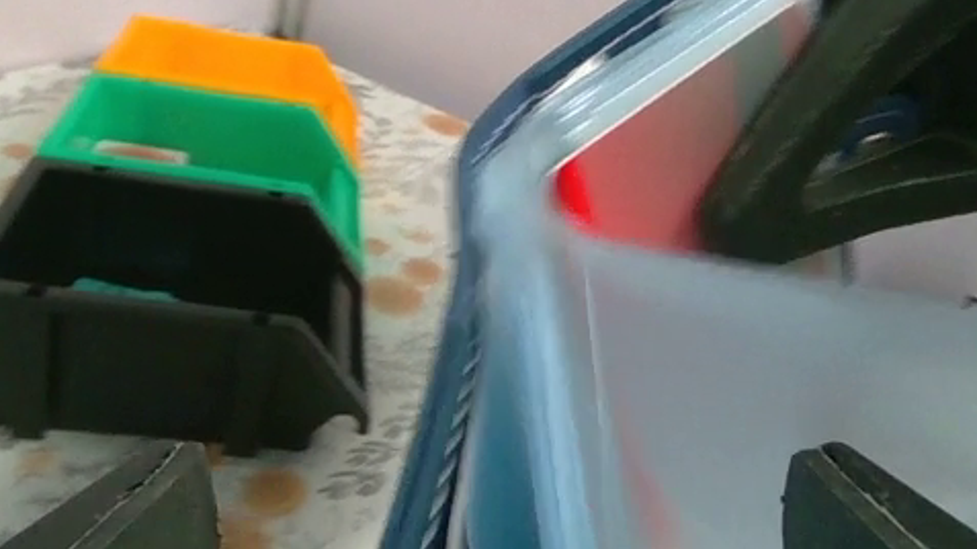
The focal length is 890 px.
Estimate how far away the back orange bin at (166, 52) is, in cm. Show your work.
True size ~ 17.7 cm
Edges: (125, 27), (357, 116)
Size in the image = sqrt((357 - 125)**2 + (116 - 27)**2) = 248 px
Depth = focal length * true size / size in the image = 890 * 17.7 / 248 = 63.5 cm
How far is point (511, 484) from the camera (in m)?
0.096
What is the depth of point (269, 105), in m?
0.574
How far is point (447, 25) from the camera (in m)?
0.897
